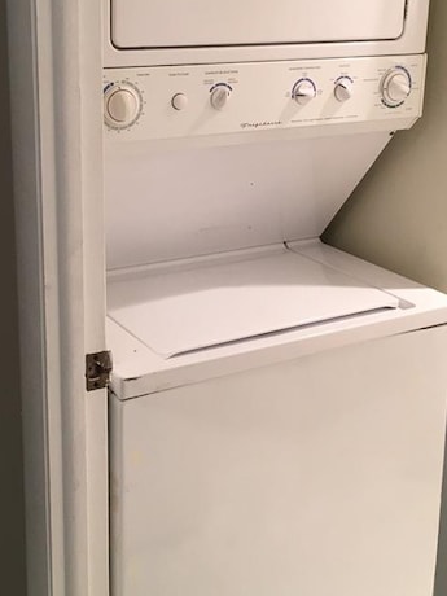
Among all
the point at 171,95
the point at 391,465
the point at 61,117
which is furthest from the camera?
the point at 391,465

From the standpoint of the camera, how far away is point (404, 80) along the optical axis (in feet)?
5.35

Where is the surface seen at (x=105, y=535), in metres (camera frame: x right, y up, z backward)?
(-0.18, -0.37, -1.43)

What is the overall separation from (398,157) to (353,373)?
51 cm

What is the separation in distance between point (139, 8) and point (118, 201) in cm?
37

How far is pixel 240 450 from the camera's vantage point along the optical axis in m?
1.51

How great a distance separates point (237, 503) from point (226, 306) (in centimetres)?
34

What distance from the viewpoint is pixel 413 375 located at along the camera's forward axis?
65.6 inches

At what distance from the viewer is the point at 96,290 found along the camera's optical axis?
1.28 meters

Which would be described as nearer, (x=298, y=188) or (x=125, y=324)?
(x=125, y=324)

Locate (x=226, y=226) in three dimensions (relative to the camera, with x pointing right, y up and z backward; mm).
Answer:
(5, 143, -1774)

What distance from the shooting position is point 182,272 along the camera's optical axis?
5.73 feet

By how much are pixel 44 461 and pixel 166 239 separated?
1.79 feet

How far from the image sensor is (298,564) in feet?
5.47

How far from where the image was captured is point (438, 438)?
5.78 ft

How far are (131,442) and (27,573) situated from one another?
0.29m

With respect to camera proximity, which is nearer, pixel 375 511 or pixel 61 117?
pixel 61 117

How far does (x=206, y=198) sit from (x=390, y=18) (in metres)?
0.47

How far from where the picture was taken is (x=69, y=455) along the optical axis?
4.37ft

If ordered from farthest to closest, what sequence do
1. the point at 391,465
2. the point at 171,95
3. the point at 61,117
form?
the point at 391,465
the point at 171,95
the point at 61,117

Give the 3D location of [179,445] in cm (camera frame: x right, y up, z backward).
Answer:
(-7, -23, -144)

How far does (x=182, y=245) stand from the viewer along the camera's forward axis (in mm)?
1748
